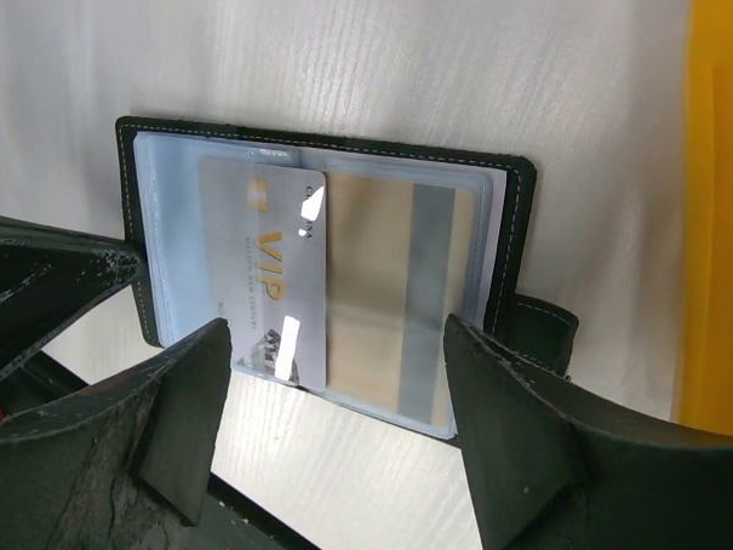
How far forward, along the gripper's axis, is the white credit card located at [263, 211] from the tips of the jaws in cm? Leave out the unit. 4.5
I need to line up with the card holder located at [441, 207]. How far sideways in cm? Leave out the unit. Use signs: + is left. -3.1
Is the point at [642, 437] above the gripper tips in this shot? no
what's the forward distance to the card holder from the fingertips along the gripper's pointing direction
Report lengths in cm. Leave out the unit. 2.5
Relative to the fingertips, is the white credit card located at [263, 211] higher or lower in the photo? higher
